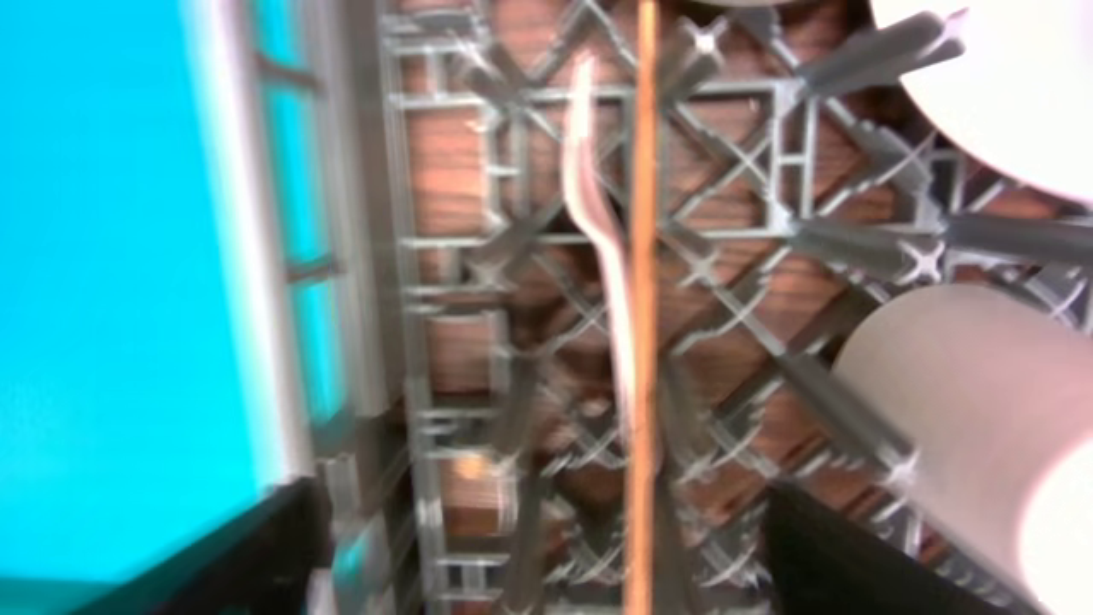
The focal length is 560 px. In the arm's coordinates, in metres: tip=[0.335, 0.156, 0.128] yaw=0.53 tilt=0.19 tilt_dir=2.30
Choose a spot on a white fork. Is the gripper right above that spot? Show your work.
White fork: at (596, 222)
Where the gripper would land: (555, 312)
Error right in the picture ~ 0.013 m
Error up in the picture ~ 0.040 m
Picture right, in the arm's axes = (cos(yaw), sin(yaw)) = (cos(0.53), sin(0.53)) = (0.863, 0.506)
Picture up, in the arm's axes = (-sin(yaw), cos(yaw)) = (-0.506, 0.863)
Move = error right * picture right + error up * picture up = 0.013 * (0.863, 0.506) + 0.040 * (-0.506, 0.863) = (-0.009, 0.041) m
Target = tip + move = (0.335, 0.156) + (-0.009, 0.041) = (0.326, 0.197) m
Length of the move = sqrt((-0.009)**2 + 0.041**2) = 0.042 m
Lined up (within 0.02 m)? 0.042 >= 0.02, so no
